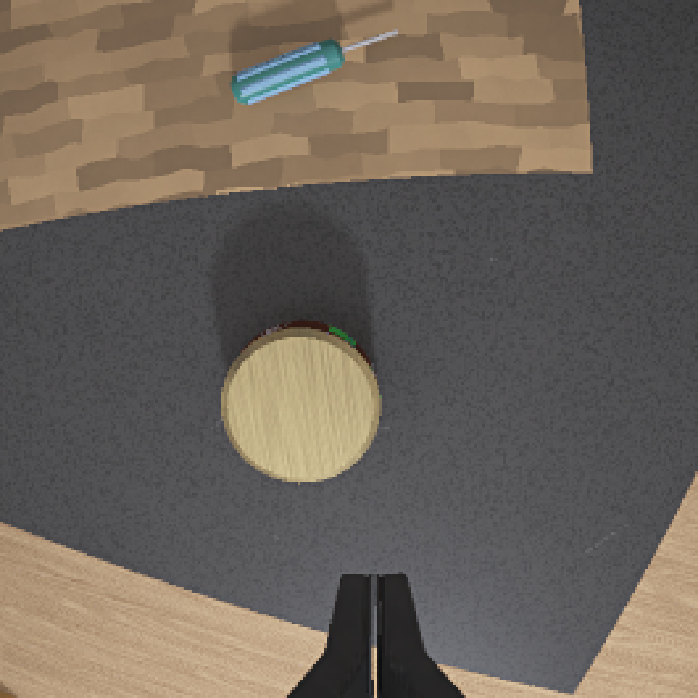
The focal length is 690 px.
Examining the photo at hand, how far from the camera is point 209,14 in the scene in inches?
13.85

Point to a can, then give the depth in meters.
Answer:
[301,401], 0.358 meters

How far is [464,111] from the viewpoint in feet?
1.19

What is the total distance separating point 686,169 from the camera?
368 mm

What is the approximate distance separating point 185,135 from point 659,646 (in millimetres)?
1472

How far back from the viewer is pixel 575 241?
377 mm

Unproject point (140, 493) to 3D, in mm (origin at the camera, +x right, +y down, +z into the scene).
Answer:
(-129, 86, 405)

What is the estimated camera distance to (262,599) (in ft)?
1.38

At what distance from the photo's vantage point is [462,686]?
4.420ft

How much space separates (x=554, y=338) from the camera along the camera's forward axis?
1.273 ft

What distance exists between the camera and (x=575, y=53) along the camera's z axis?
356 millimetres

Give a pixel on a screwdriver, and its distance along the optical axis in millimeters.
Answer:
(293, 69), 341 millimeters

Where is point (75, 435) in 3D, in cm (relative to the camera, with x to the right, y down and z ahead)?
(-16.8, 5.0, 39.8)
